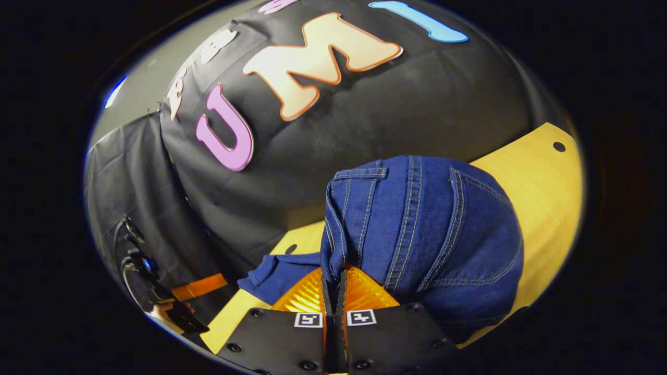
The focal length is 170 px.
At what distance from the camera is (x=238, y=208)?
1.903 feet

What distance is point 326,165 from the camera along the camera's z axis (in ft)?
1.374

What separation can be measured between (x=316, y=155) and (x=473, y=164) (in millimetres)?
410

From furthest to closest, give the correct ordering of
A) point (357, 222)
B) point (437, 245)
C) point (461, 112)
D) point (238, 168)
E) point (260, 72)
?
point (238, 168)
point (260, 72)
point (461, 112)
point (357, 222)
point (437, 245)

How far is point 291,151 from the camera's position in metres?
0.418

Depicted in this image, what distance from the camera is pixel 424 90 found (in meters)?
0.260

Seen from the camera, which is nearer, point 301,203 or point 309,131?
point 309,131

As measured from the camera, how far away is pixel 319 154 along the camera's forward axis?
1.336ft

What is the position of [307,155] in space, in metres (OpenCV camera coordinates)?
(-0.064, -0.103, 0.415)

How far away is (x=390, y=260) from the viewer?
100mm

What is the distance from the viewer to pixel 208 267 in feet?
1.777

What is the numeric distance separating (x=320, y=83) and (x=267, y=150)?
9.79 inches

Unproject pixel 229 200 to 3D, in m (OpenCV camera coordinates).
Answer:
(-0.406, 0.039, 0.568)

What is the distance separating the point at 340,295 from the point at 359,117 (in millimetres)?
365

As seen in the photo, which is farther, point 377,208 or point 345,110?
point 345,110

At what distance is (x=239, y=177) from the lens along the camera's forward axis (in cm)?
49.9

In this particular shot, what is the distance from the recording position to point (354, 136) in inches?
14.28

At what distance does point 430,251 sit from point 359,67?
0.401 metres

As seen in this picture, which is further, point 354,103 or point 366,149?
point 366,149

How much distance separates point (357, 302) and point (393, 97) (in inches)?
15.39

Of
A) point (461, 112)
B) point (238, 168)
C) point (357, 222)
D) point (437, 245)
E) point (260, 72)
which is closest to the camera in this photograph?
point (437, 245)

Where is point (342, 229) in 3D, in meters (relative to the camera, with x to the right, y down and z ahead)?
(0.007, 0.032, 0.124)

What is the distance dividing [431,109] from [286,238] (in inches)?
24.68
